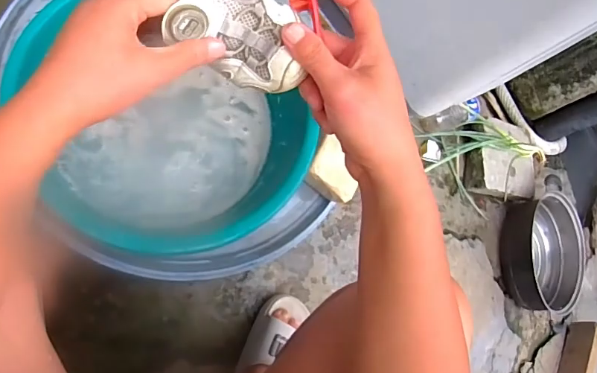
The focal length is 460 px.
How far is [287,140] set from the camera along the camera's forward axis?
538 millimetres

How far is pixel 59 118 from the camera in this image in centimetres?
24.5

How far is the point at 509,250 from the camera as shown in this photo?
107.7 centimetres

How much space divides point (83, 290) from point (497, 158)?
0.983 meters

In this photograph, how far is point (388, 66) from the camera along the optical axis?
12.81 inches

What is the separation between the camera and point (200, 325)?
2.463ft

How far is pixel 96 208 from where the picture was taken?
1.568 ft

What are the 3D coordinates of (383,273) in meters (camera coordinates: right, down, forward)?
(0.064, 0.060, 0.330)

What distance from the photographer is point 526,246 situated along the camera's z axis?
98.1cm

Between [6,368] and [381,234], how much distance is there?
309 millimetres

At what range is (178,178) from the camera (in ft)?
1.718

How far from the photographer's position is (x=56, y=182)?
0.472 m

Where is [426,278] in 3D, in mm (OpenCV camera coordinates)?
(95, 60, 317)

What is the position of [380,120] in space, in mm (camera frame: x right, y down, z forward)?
(59, -46, 314)
